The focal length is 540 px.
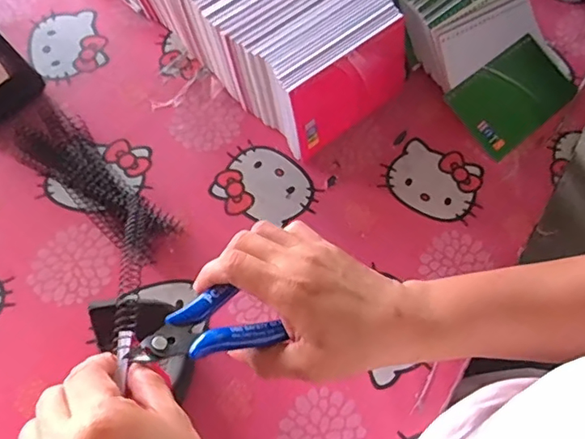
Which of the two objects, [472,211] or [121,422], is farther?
[472,211]

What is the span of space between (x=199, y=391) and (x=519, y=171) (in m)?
0.337

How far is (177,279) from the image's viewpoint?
43.1cm

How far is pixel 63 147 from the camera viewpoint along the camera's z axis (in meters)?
0.469

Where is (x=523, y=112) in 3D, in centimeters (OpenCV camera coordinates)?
(22.3, -10.3, 50.8)

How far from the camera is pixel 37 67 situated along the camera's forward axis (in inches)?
20.51

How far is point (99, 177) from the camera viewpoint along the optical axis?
18.01 inches

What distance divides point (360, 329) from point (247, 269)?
0.073 m

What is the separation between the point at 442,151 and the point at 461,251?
9.9cm

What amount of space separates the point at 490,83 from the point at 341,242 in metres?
0.221

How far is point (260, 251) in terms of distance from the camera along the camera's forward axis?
319mm

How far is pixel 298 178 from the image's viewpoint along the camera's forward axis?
1.550 feet

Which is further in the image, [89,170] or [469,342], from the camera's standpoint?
[89,170]

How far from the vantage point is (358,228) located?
0.456 m

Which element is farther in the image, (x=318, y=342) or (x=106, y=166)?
(x=106, y=166)

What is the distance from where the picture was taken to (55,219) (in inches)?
17.66

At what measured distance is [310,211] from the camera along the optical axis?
46.1 centimetres

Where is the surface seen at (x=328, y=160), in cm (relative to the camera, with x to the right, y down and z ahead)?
(3.3, -5.3, 48.0)

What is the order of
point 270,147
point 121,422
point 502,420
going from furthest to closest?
point 270,147, point 502,420, point 121,422

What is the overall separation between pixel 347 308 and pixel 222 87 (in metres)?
0.287

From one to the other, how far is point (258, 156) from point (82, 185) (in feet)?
0.493

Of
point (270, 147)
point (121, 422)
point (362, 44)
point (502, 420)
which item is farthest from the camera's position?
point (270, 147)

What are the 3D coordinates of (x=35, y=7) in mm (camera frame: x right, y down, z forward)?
(-259, -214, 551)
